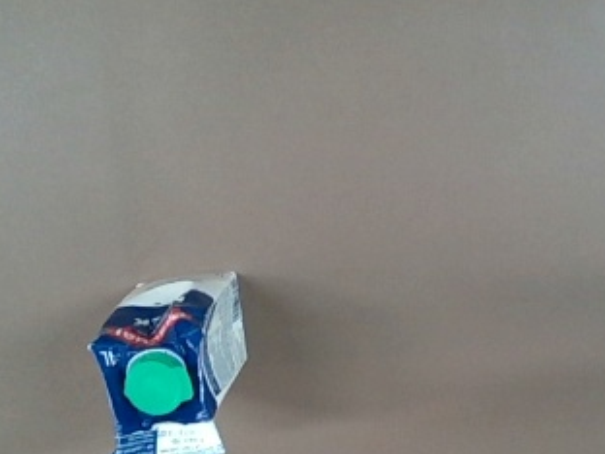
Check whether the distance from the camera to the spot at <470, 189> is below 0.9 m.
Yes.
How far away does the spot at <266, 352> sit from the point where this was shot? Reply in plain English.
The spot at <266, 352> lies at roughly 0.576 m from the camera.
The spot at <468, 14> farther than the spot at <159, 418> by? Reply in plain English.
Along the viewing axis, the spot at <468, 14> lies beyond the spot at <159, 418> by 0.159 m.
